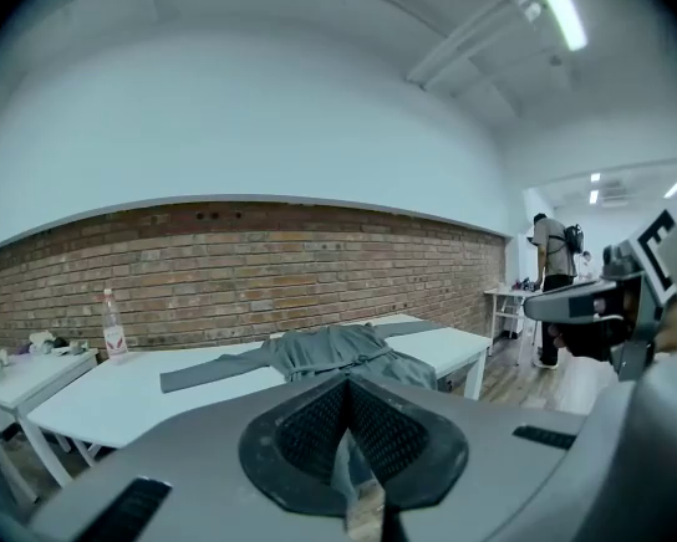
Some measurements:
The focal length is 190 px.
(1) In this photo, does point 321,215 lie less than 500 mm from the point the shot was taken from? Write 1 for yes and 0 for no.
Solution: 0
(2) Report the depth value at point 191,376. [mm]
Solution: 469 mm
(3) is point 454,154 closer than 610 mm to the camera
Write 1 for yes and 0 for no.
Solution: 0
